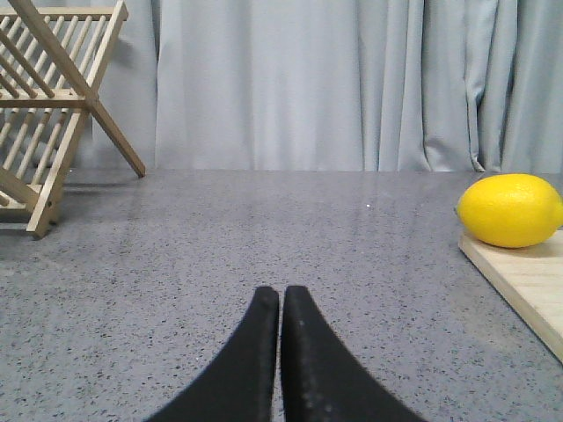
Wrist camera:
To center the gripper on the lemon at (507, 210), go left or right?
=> Right.
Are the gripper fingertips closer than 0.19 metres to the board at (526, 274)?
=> No.
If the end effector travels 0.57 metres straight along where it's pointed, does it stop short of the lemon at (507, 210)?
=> No.
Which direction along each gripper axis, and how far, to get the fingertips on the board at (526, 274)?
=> 0.197 metres right, 0.110 metres down and 0.202 metres forward.
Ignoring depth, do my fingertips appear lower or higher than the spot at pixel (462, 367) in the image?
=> Higher.
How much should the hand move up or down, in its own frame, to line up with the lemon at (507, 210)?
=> 0.071 metres down.
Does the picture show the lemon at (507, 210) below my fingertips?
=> No.
